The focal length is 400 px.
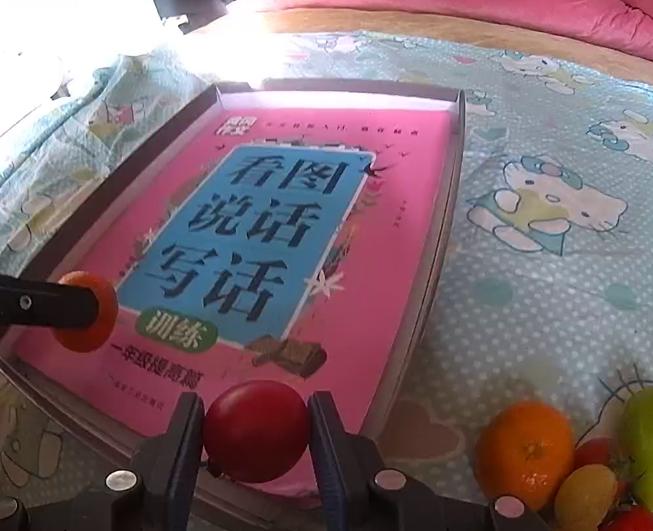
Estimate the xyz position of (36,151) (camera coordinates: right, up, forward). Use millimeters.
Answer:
(-376, 164, 419)

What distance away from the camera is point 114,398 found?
166 mm

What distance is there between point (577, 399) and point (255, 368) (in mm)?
150

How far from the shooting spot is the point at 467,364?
0.17 m

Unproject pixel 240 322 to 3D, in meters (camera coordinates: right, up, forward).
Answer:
(-0.041, -0.027, 0.188)

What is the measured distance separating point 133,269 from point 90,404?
3.52 inches

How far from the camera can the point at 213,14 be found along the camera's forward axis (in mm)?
1420

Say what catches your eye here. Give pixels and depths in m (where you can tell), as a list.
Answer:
- turquoise cartoon-cat bedsheet (610, 248)
- orange rim shows (106, 313): 0.152 m
- round red tomato (256, 438): 0.098 m

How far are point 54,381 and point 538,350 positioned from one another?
0.25 m

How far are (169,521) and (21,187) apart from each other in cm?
42.9

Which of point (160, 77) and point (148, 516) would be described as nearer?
point (148, 516)

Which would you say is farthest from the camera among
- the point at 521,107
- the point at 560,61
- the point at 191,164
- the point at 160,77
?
the point at 160,77

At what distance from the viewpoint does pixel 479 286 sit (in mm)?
195

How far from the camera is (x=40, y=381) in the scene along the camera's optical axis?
0.576 feet

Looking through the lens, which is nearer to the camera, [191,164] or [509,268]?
[509,268]

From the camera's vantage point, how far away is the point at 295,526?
0.378 feet

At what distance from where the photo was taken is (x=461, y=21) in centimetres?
53.3

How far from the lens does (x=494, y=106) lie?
1.074ft
